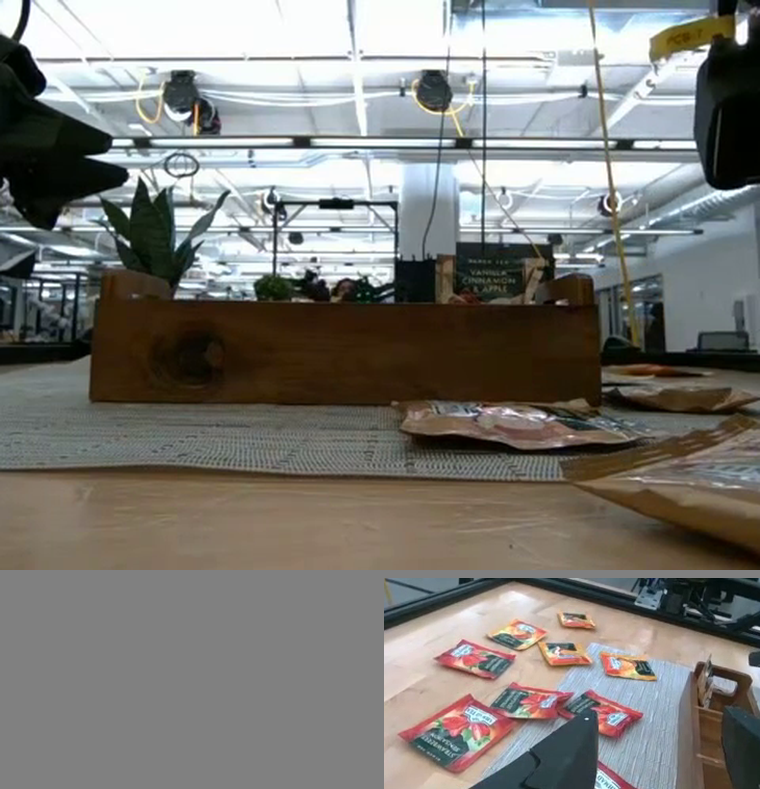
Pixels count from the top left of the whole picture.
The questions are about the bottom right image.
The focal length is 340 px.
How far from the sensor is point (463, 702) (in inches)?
13.90

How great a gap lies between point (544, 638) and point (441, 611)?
6.61 inches

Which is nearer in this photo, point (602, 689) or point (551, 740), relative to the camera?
point (551, 740)

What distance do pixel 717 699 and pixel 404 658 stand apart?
372 millimetres

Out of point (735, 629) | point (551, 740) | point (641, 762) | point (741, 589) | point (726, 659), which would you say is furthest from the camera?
point (741, 589)

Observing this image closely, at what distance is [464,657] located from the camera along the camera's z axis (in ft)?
1.414

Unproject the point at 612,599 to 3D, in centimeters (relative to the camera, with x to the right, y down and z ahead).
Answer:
(8.9, -18.3, 71.7)

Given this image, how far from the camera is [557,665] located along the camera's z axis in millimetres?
460

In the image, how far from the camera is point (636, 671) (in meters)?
0.473

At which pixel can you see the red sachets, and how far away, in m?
(462,729), 0.325 m

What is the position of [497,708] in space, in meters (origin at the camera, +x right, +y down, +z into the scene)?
(-0.074, 0.025, 0.362)

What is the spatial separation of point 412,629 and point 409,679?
125 millimetres

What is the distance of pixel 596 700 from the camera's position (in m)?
0.396

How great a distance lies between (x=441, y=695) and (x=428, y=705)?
0.021 metres

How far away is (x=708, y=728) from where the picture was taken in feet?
1.132

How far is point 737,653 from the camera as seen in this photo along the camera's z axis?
23.57 inches

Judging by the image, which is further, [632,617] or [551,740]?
[632,617]

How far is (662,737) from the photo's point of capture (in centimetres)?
35.9
